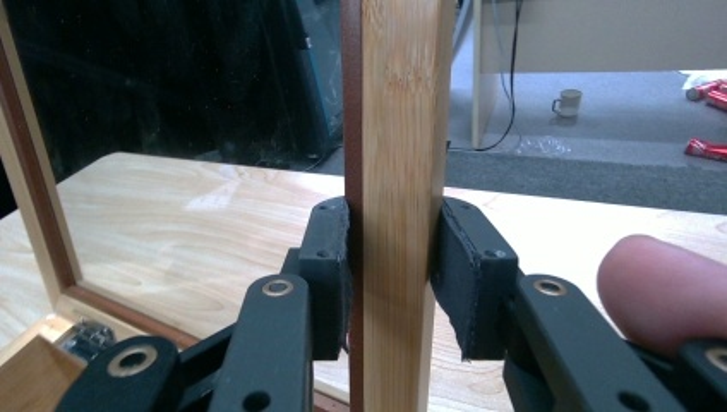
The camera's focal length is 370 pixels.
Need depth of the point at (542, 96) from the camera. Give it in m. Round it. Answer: 2.0 m.
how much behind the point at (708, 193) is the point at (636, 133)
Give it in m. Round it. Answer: 0.3 m.
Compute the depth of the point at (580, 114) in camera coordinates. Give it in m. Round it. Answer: 1.8 m.
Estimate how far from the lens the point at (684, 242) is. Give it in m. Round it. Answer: 0.3 m.
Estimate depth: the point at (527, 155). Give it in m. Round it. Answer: 1.6 m.
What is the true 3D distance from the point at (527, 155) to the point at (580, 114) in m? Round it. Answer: 0.4 m.
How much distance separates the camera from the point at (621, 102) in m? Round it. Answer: 1.8 m.
